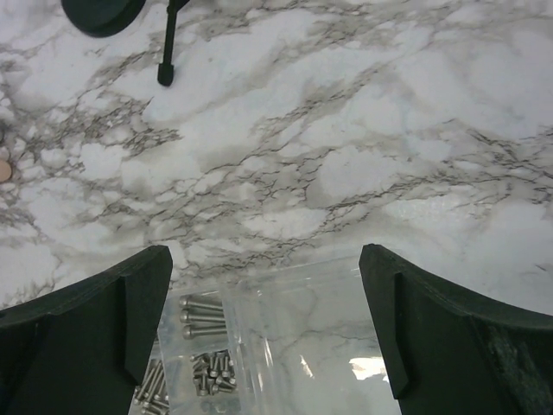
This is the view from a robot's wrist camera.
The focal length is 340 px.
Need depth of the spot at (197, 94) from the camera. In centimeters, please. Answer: ~33.6 cm
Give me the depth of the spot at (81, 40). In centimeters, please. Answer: ~38.4 cm
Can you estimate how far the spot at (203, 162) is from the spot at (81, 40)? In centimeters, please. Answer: ~22.1 cm
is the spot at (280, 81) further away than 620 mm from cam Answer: no
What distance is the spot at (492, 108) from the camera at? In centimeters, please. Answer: ~26.1 cm
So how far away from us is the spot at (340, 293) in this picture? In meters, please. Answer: ~0.282 m
